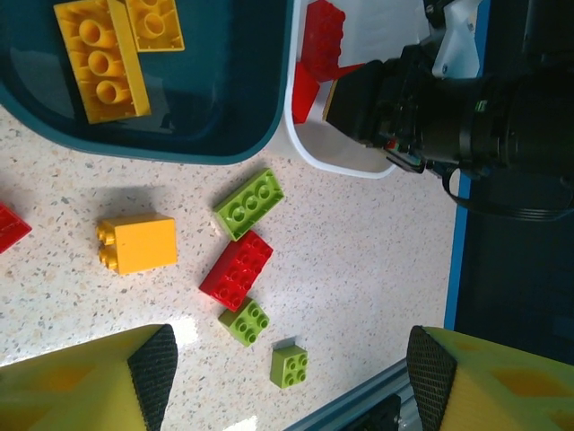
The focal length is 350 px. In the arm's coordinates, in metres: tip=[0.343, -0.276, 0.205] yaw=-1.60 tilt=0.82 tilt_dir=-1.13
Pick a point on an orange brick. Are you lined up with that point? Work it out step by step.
Orange brick: pixel (139, 242)
Where the gripper would land if lowered vertically: (107, 244)
Error right in the image ≈ 0.018 m
Error up in the image ≈ 0.000 m
Image right, in the arm's axes = (cos(yaw), sin(yaw)) = (cos(-1.60), sin(-1.60)) = (-0.029, -1.000)
Image up, in the arm's axes = (-sin(yaw), cos(yaw)) = (1.000, -0.029)
Move = error right * image right + error up * image up = 0.018 * (-0.029, -1.000) + 0.000 * (1.000, -0.029) = (-0.001, -0.018) m
Goal = tip + move = (0.343, -0.276) + (-0.001, -0.018) = (0.342, -0.294) m
Length of the move = sqrt((-0.001)^2 + (-0.018)^2) = 0.018 m
Lined up (within 0.02 m)? 0.018 < 0.02, so yes
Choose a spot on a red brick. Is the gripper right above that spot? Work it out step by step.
Red brick: pixel (235, 268)
Where the gripper would land if lowered vertically: (107, 244)
Error right in the image ≈ 0.098 m
Error up in the image ≈ -0.036 m
Image right, in the arm's axes = (cos(yaw), sin(yaw)) = (cos(-1.60), sin(-1.60)) = (-0.029, -1.000)
Image up, in the arm's axes = (-sin(yaw), cos(yaw)) = (1.000, -0.029)
Move = error right * image right + error up * image up = 0.098 * (-0.029, -1.000) + (-0.036) * (1.000, -0.029) = (-0.039, -0.097) m
Goal = tip + move = (0.343, -0.276) + (-0.039, -0.097) = (0.304, -0.373) m
Length of the move = sqrt((-0.039)^2 + (-0.097)^2) = 0.105 m
Lined up (within 0.02 m)? 0.105 >= 0.02, so no
